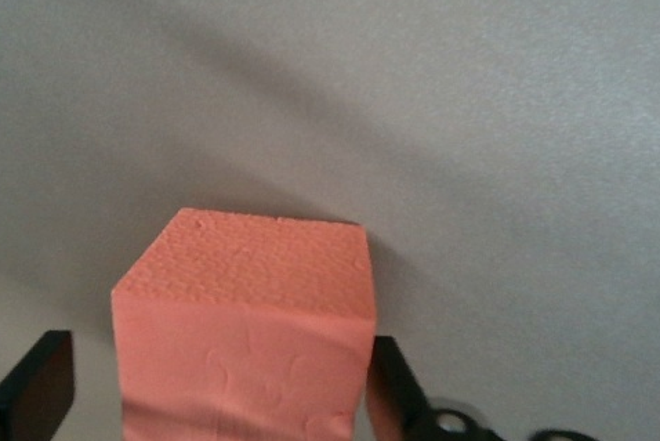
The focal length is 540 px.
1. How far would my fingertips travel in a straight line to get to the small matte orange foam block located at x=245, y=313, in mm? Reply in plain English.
The distance separating the small matte orange foam block located at x=245, y=313 from the fingertips is 59 millimeters.
